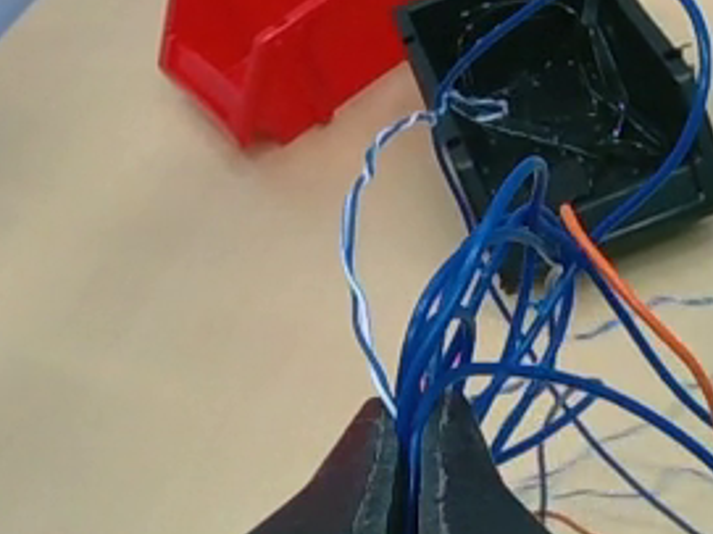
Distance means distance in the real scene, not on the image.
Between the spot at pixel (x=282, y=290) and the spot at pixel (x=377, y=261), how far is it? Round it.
Around 6 centimetres.
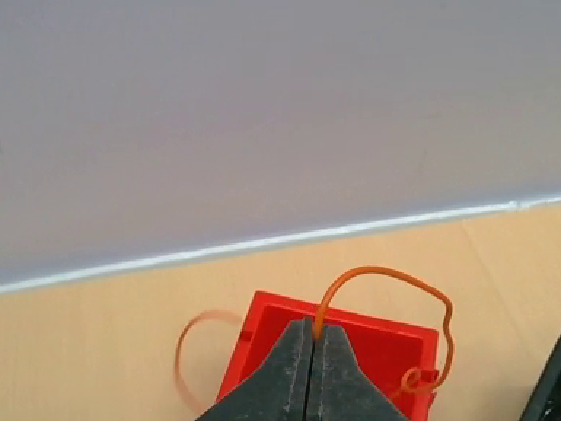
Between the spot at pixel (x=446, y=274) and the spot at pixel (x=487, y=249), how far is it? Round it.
Around 5 centimetres.
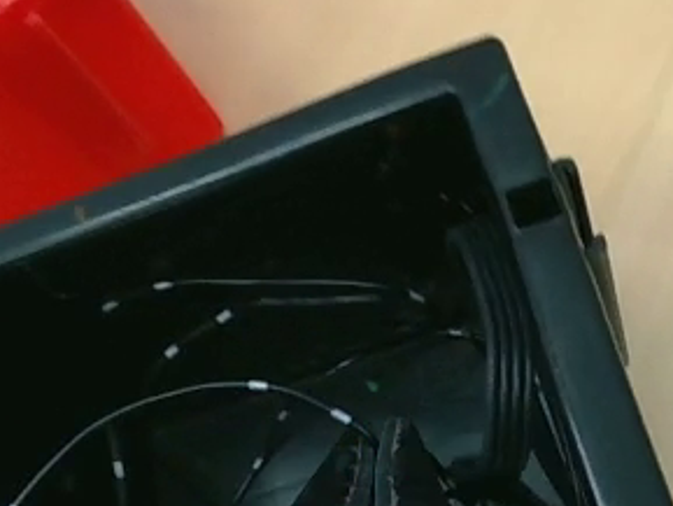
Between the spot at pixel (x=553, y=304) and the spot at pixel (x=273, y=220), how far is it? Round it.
Around 6 centimetres.
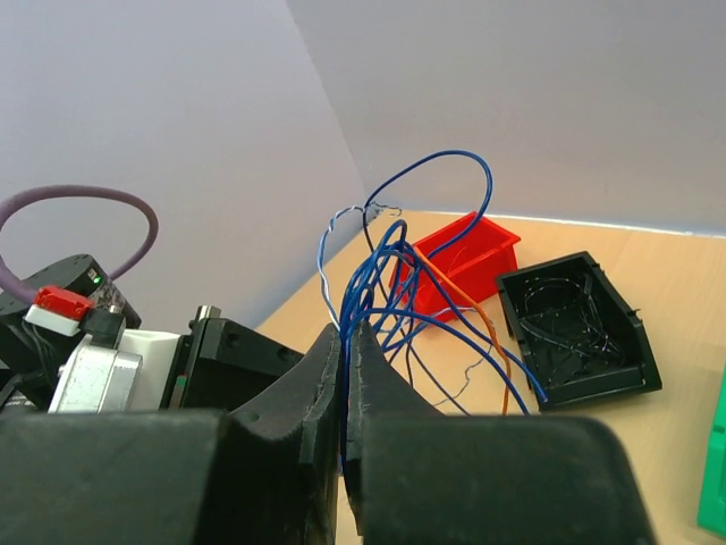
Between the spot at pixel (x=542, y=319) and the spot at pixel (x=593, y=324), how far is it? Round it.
Around 6 centimetres.
